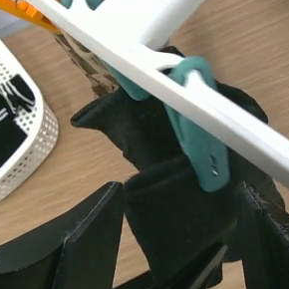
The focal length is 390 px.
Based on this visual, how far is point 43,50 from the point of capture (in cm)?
71.7

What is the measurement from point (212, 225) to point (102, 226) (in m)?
0.089

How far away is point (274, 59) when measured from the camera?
55.5 centimetres

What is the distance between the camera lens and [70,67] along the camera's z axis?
685 mm

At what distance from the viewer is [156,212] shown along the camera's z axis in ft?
0.588

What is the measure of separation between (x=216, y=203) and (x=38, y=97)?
1.453 ft

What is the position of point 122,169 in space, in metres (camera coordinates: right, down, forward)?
(-0.032, 0.038, 0.589)

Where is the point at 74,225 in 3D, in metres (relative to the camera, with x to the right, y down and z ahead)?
(-0.018, 0.021, 0.102)

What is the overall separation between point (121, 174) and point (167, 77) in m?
0.464

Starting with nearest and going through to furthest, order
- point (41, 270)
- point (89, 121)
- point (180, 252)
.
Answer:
point (41, 270), point (180, 252), point (89, 121)

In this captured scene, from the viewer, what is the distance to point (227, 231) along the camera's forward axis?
19.7cm

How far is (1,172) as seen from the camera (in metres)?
0.554

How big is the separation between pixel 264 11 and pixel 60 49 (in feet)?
1.161

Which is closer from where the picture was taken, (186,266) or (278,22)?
(186,266)

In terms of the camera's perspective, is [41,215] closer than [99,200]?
No

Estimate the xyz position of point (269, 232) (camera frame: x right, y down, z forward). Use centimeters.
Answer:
(3.2, 2.3, 9.8)

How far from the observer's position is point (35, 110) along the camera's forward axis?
0.674m

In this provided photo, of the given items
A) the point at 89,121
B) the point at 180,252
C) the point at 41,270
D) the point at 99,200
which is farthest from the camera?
the point at 89,121

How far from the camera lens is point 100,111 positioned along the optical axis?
21.6 centimetres

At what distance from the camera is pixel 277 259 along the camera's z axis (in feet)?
0.290

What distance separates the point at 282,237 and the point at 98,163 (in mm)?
526

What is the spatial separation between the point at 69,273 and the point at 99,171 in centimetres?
51.9
